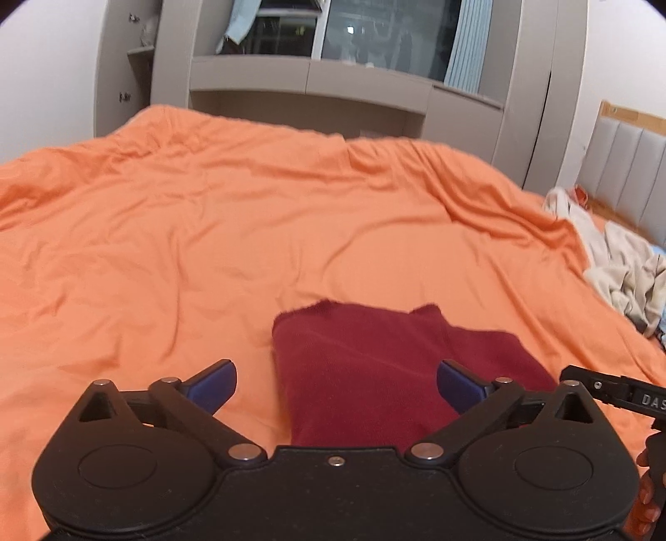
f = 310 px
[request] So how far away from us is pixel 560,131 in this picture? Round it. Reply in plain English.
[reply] Maybe 5 feet.
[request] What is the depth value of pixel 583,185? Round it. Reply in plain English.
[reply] 4 feet or so.
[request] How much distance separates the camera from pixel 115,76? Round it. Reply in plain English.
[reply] Pixel 115,76 sits about 4 feet away.
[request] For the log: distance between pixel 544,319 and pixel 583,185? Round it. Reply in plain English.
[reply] ~4 feet
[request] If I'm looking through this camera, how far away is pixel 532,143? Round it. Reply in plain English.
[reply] I'd say 5 feet.
